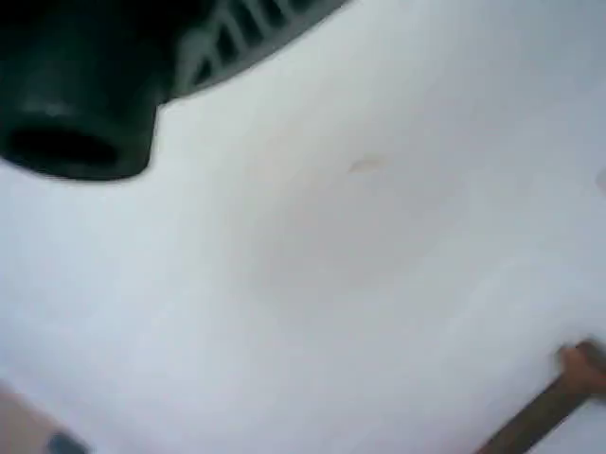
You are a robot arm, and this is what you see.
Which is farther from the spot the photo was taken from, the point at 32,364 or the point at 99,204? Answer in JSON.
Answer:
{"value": "point at 99,204"}
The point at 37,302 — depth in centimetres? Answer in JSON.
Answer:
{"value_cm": 23.1}
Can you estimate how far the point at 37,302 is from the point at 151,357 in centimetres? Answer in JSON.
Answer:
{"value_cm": 6.8}
